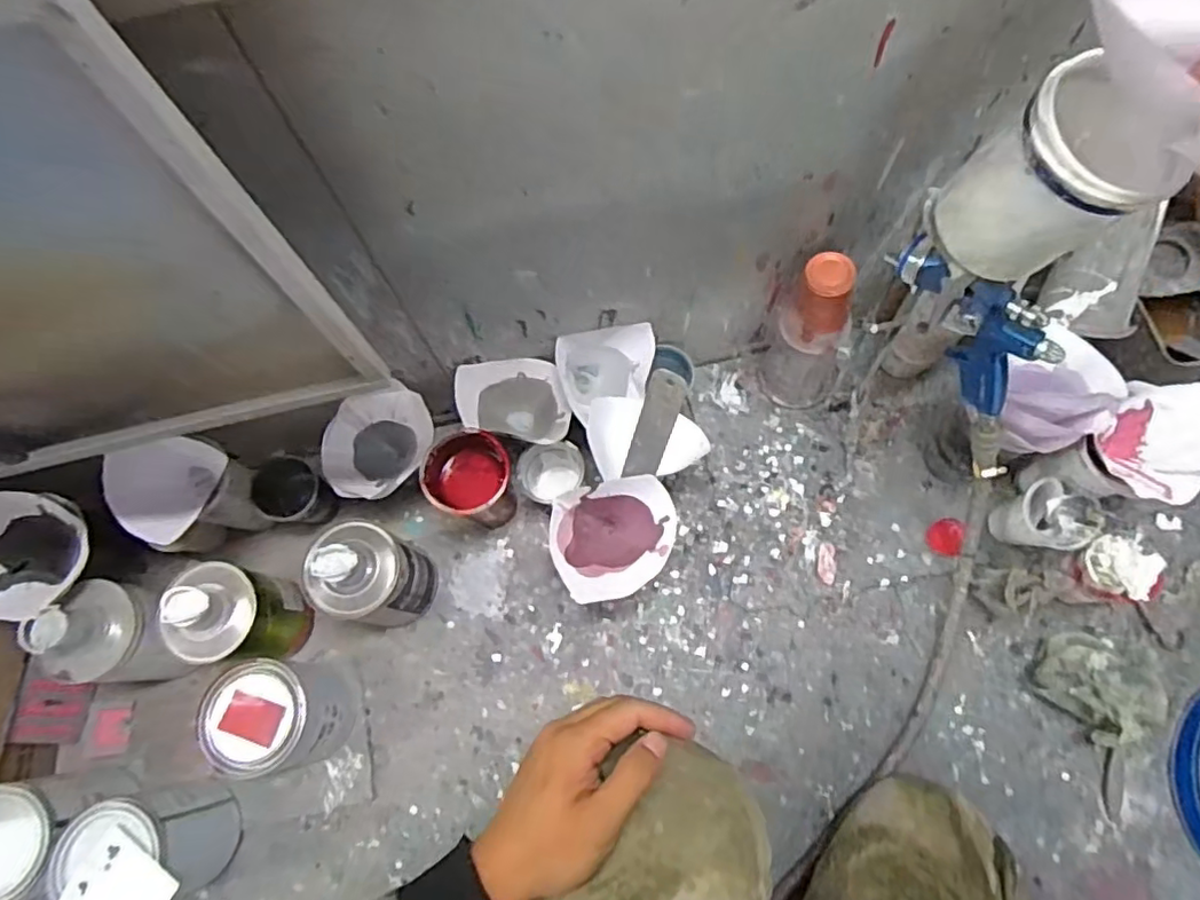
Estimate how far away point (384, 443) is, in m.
0.715
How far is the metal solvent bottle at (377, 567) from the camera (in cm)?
73.2
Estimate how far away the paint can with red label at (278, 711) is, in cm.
71.9
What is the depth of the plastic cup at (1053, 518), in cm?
73.8
